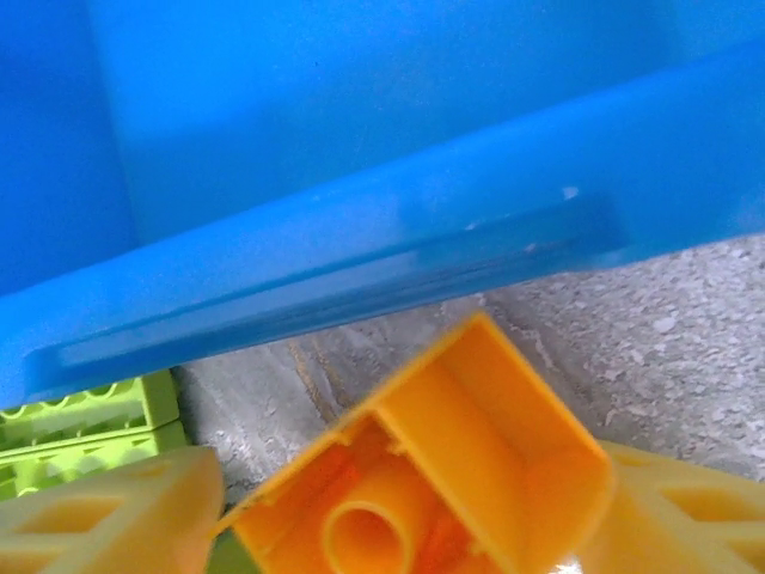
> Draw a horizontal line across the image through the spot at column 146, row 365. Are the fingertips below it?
yes
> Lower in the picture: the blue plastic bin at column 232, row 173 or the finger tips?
the finger tips
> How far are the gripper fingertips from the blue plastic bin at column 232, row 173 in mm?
75
